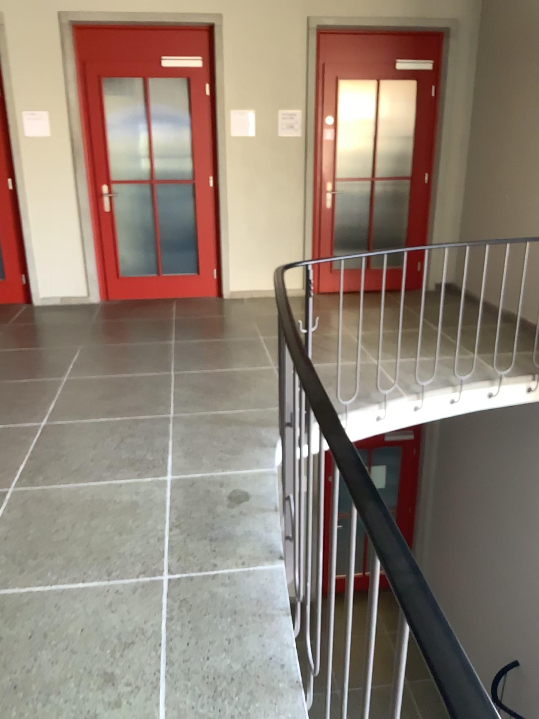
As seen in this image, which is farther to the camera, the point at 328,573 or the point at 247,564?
the point at 247,564

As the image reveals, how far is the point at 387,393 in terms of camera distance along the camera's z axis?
12.4 feet

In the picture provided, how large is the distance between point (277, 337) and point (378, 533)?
1.48 m

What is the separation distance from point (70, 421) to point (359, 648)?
260 cm

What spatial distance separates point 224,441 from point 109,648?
1357 millimetres

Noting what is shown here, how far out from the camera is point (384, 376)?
397 centimetres

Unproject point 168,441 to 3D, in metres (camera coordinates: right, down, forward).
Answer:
(-0.52, 0.43, 3.10)

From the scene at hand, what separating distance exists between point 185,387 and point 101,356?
2.92ft

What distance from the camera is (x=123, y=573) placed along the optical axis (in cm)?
217

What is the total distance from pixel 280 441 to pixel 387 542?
96 cm

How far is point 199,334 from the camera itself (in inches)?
190

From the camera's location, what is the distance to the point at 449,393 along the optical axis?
3836mm

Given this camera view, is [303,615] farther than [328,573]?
Yes

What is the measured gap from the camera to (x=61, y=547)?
2301 mm

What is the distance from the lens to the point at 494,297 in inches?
144

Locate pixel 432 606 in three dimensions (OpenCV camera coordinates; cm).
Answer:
(20, 31, 74)

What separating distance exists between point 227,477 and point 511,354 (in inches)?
79.4

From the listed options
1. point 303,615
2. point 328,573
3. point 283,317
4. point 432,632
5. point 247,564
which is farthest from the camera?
point 283,317

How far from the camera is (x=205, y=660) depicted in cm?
180

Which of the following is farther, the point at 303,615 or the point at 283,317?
the point at 283,317

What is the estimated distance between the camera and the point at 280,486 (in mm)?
1779

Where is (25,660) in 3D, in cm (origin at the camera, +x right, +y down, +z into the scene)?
(-73, 91, 181)

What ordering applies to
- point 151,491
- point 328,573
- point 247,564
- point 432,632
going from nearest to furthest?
point 432,632 → point 328,573 → point 247,564 → point 151,491
